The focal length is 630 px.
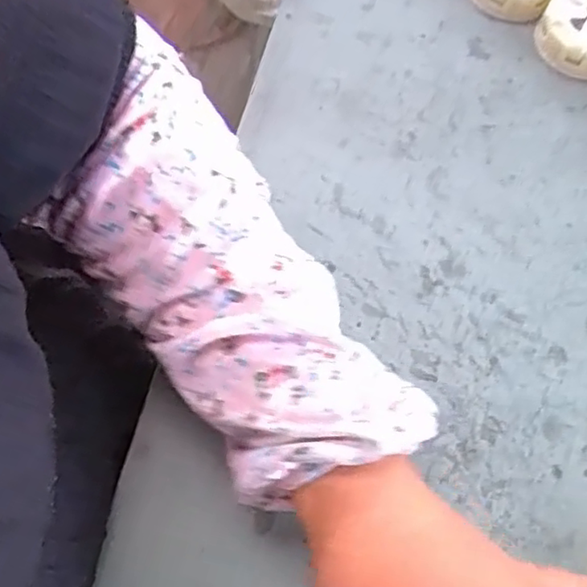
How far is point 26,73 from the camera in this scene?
217mm

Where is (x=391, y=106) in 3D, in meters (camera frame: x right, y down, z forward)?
(0.062, -0.119, 0.411)

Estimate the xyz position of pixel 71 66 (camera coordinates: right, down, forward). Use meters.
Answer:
(-0.078, -0.080, 0.229)

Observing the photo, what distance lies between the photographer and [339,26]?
426mm

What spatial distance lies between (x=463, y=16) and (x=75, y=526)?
0.39 meters

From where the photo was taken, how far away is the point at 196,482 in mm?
319

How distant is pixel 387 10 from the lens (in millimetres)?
431

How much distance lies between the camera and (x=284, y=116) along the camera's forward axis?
39.9 cm

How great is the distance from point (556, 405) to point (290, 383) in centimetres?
17.3

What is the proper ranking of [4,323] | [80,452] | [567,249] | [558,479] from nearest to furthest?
[4,323] < [80,452] < [558,479] < [567,249]

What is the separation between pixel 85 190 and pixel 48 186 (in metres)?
0.02

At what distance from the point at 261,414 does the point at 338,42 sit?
0.913ft

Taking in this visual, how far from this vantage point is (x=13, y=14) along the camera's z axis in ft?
0.67

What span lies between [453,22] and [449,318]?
8.31 inches

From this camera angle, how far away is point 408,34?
0.43 metres

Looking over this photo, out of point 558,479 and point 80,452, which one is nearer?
point 80,452

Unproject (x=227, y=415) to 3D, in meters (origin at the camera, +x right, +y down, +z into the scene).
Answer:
(-0.027, 0.049, 0.253)

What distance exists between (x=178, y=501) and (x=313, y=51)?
0.29m

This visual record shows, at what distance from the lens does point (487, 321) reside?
0.36 meters

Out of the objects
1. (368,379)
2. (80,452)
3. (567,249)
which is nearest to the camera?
(368,379)

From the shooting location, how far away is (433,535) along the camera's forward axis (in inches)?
8.95

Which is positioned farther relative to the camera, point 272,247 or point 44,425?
point 272,247

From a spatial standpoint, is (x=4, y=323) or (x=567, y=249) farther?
(x=567, y=249)
